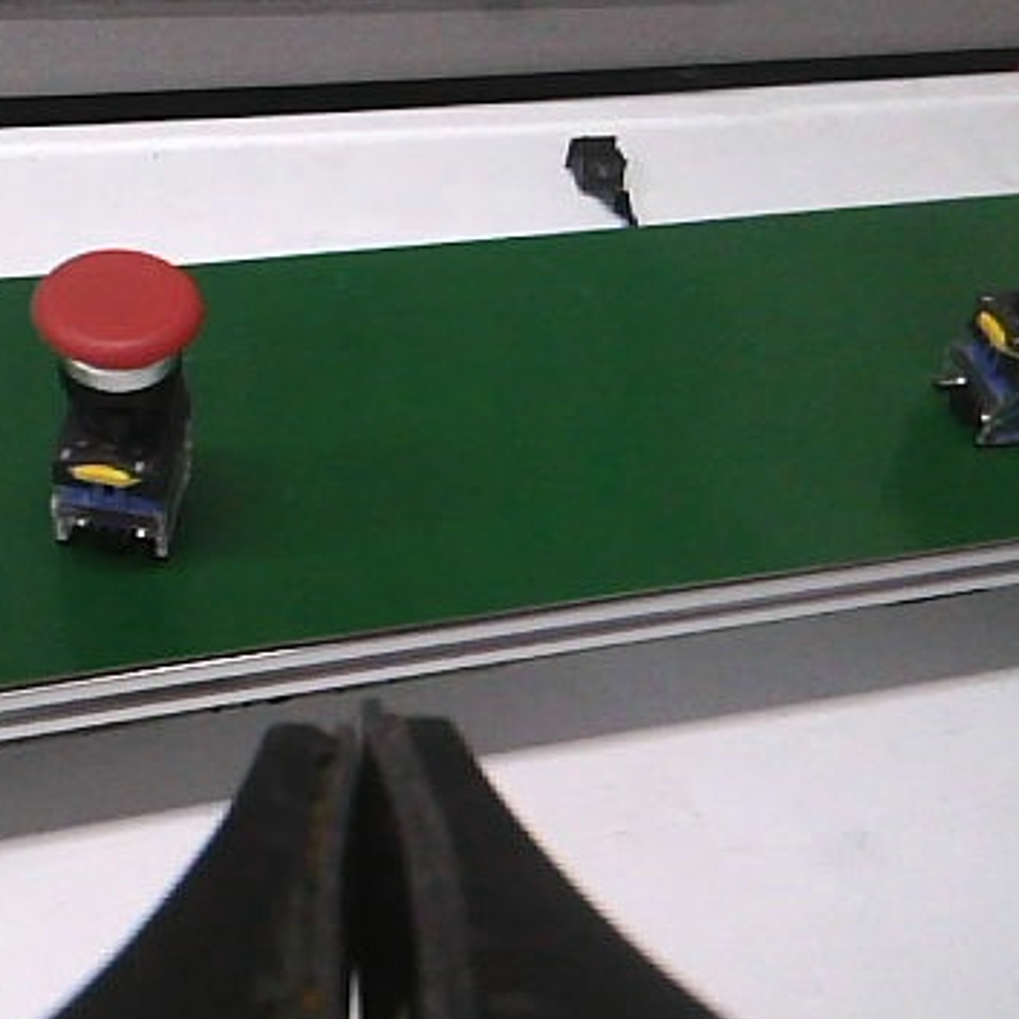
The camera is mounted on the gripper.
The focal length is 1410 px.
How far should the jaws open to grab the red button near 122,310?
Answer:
0.038 m or so.
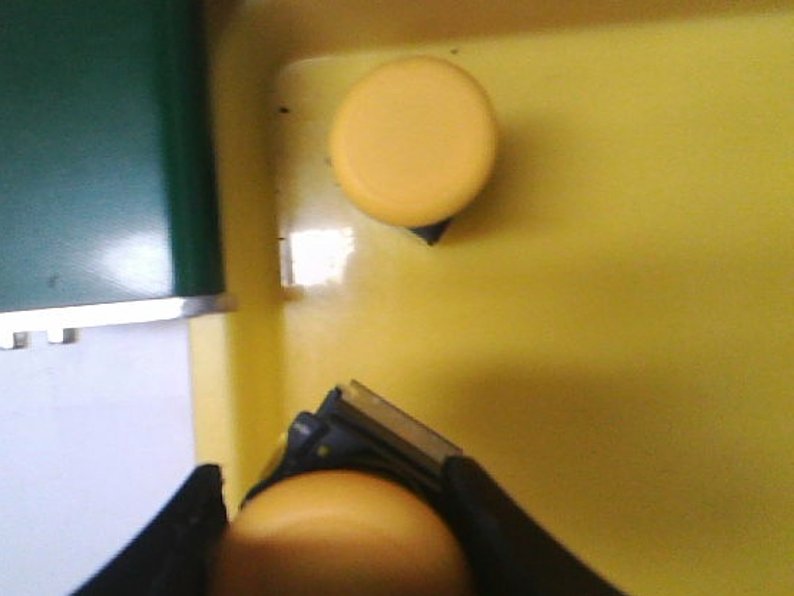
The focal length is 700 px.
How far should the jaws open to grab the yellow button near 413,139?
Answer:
0.038 m or so.
